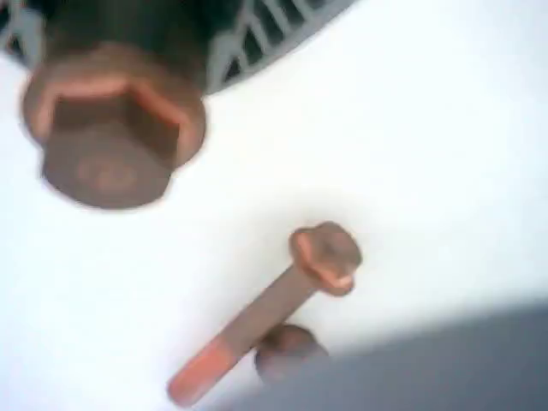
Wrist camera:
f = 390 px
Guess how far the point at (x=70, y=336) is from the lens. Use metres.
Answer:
The depth is 0.190 m.
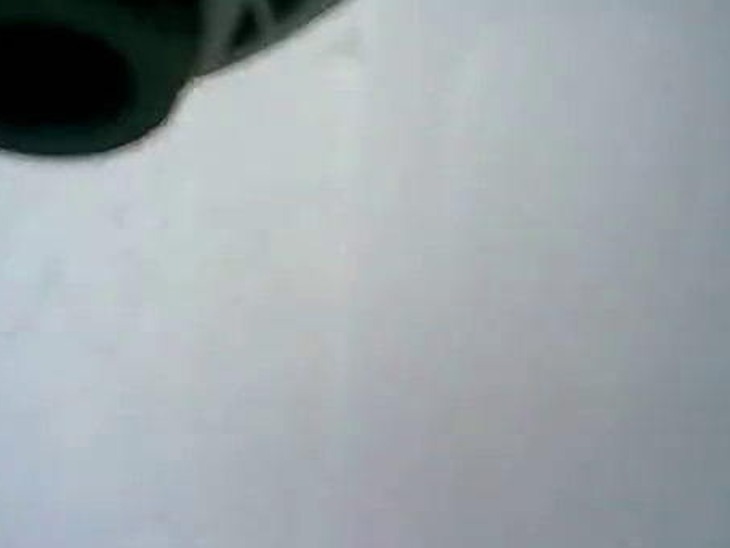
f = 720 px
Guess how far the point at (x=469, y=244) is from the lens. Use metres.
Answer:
The depth is 0.261 m.
